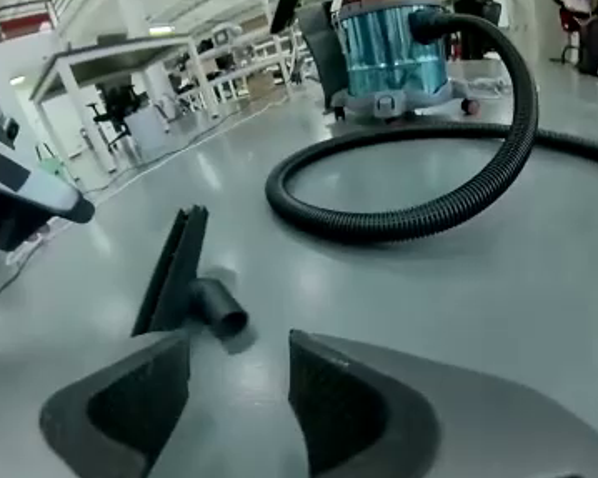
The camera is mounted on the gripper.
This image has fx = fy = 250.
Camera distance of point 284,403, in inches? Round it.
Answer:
8 inches
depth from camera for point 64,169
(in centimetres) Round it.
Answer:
133 centimetres
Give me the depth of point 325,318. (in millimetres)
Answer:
252 millimetres
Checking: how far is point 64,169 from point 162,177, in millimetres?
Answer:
1422 millimetres
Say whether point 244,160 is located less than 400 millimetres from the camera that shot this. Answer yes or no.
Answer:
no
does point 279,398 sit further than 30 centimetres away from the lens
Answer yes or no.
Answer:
no
